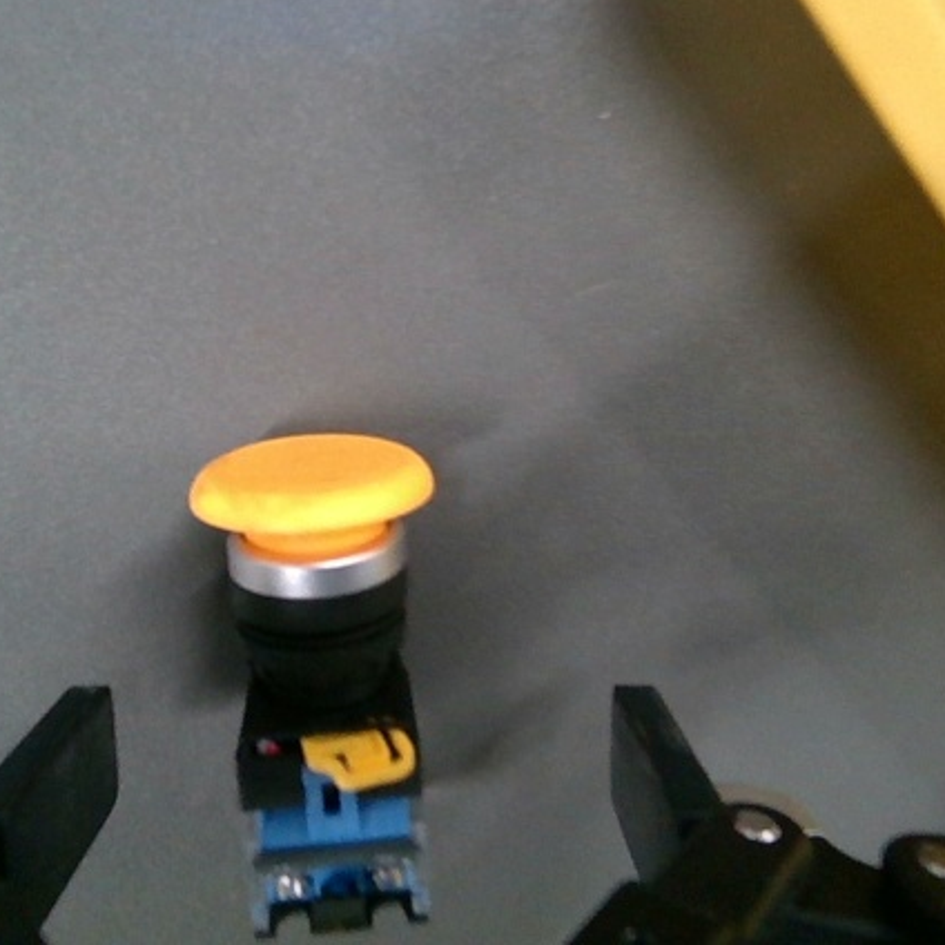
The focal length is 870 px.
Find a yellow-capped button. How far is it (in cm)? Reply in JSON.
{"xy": [359, 761], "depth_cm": 13.5}
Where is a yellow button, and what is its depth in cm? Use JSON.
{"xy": [304, 498], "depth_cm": 13.1}
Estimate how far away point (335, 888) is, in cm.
14.4
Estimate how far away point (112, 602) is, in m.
0.162
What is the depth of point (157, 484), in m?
0.158
